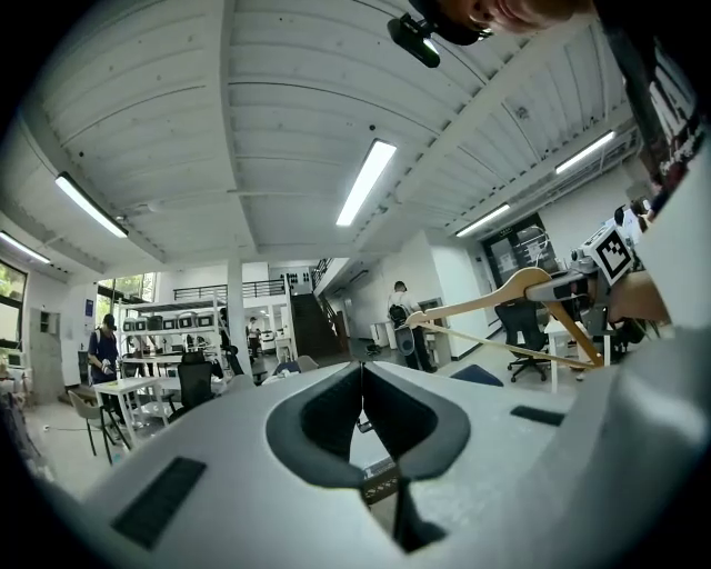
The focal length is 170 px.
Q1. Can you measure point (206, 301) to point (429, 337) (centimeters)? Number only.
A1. 384.5

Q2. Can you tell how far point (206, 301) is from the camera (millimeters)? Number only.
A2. 1977

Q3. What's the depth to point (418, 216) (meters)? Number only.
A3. 2.965

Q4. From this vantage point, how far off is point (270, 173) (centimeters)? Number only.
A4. 150.1

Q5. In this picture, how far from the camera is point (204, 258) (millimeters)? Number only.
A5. 2404

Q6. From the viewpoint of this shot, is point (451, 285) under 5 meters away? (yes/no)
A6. yes

